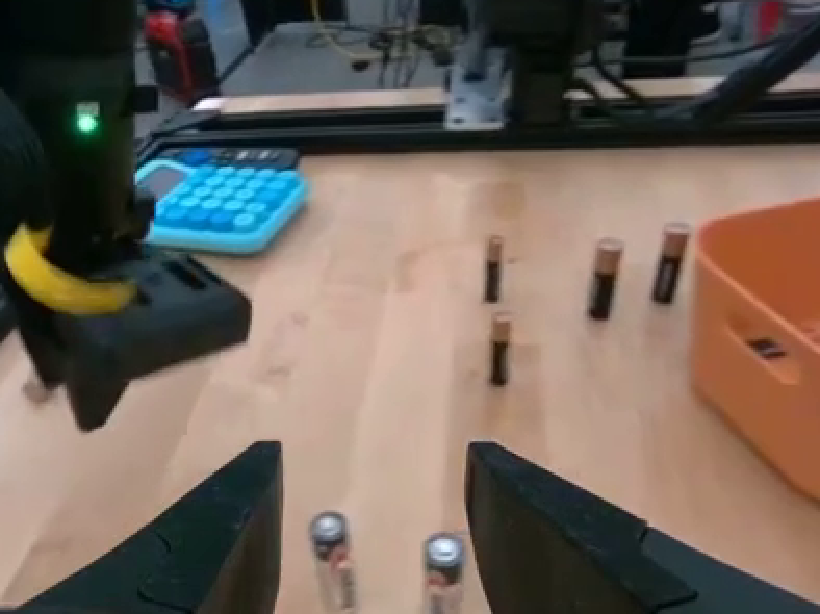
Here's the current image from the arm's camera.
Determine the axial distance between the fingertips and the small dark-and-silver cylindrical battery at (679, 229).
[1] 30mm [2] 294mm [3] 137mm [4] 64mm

[2] 294mm

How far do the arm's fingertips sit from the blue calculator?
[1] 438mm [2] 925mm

[1] 438mm

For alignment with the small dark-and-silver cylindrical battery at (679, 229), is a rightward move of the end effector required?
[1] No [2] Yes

[2] Yes

